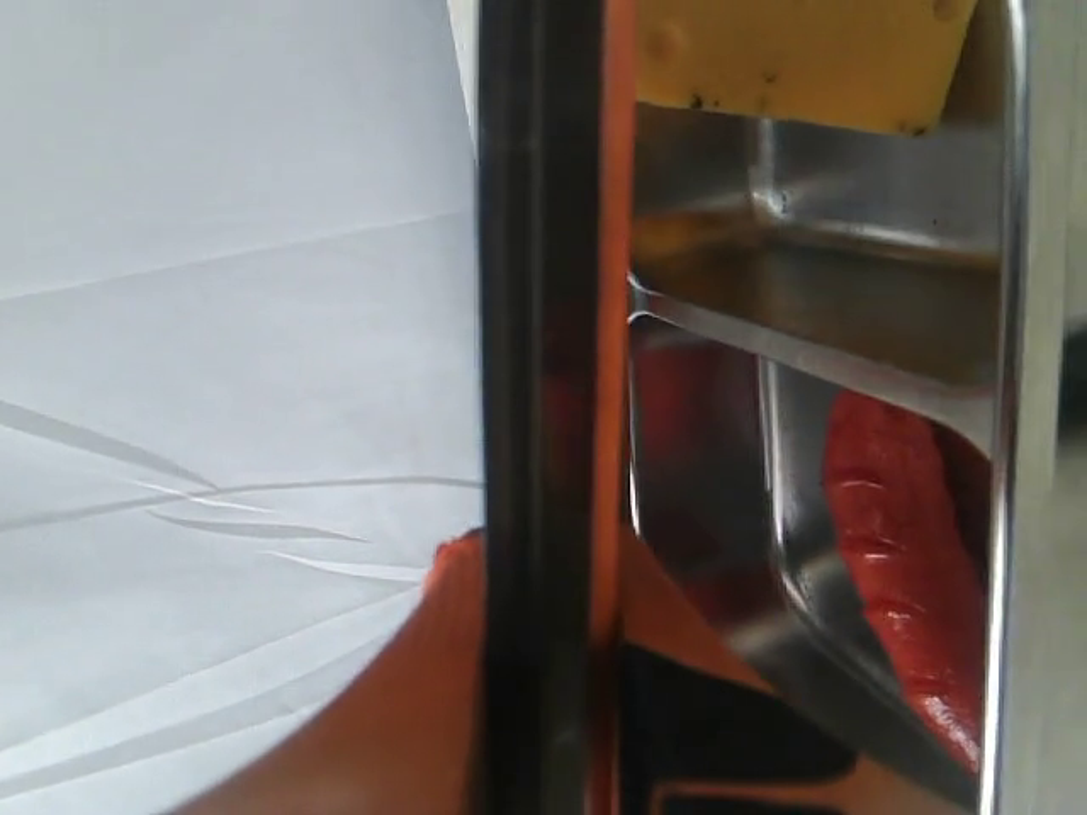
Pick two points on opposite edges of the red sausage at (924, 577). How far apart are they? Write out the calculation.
True size ≈ 2.5 cm
Endpoints: (861, 597), (971, 563)
Size in pixels = sqrt((971 - 861)^2 + (597 - 563)^2) = 115 px
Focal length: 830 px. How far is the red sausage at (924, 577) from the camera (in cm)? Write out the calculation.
Distance = focal length * true size / size in pixels = 830 * 2.5 / 115 = 18.0 cm
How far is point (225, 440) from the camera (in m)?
0.523
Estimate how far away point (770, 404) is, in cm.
25.4
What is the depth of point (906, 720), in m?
0.230
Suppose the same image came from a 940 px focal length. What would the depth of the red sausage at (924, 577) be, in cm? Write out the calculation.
Distance = focal length * true size / size in pixels = 940 * 2.5 / 115 = 20.4 cm
